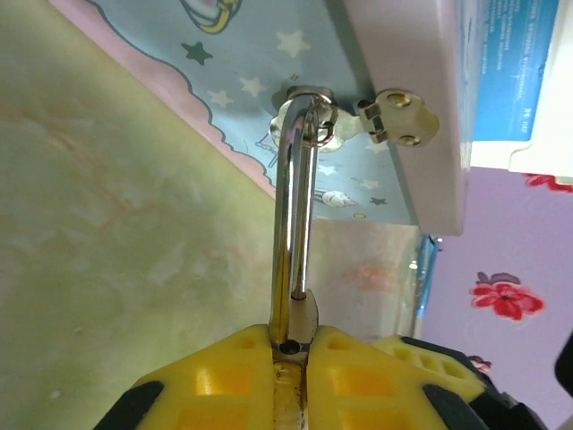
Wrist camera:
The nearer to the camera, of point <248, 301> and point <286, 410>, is point <286, 410>.
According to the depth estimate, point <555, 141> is 32.8 cm from the camera.
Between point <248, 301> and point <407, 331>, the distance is 41.7 cm.
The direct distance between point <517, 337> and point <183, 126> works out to 72.9 cm.
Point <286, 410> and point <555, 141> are 37.2 cm apart.
